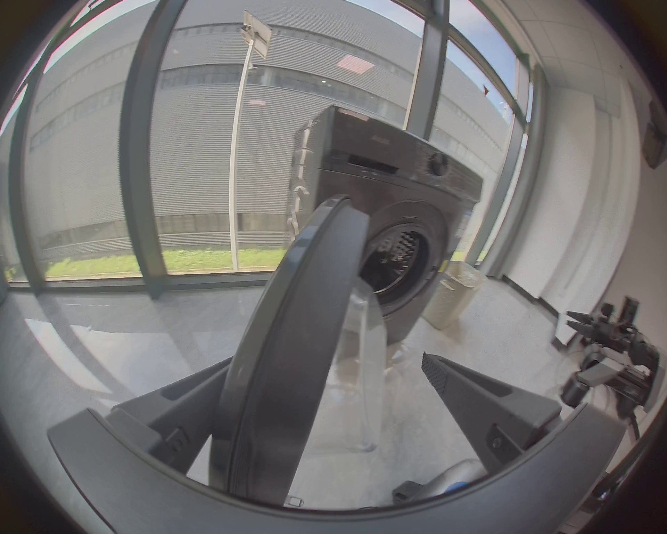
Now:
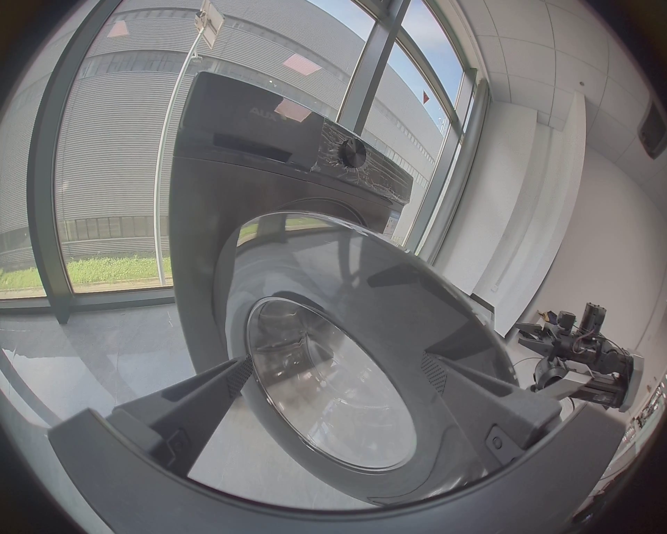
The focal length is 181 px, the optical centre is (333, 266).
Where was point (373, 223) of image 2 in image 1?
[451, 219]
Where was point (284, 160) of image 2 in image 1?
[393, 173]
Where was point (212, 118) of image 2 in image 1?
[348, 144]
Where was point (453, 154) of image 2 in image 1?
[520, 145]
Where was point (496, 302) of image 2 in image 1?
[562, 308]
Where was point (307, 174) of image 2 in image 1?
[408, 183]
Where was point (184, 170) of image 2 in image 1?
[327, 179]
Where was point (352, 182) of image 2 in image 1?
[438, 187]
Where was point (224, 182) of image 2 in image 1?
[354, 189]
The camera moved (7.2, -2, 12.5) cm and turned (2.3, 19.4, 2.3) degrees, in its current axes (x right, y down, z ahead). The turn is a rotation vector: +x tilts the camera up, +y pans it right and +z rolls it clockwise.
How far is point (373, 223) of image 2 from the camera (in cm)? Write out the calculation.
Same point in image 1: (451, 219)
Lens distortion: too large to triangulate
Estimated depth ≈ 47.8 cm
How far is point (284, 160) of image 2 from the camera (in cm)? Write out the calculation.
Same point in image 1: (393, 173)
Lens distortion: too large to triangulate
Estimated depth ≈ 25.4 cm
